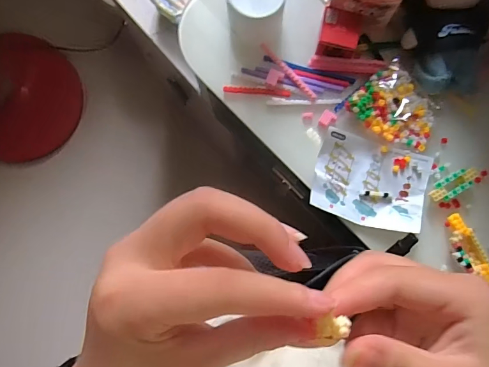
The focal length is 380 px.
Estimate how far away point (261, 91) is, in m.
0.537
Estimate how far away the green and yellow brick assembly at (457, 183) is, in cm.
54.5
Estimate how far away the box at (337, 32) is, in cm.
52.6
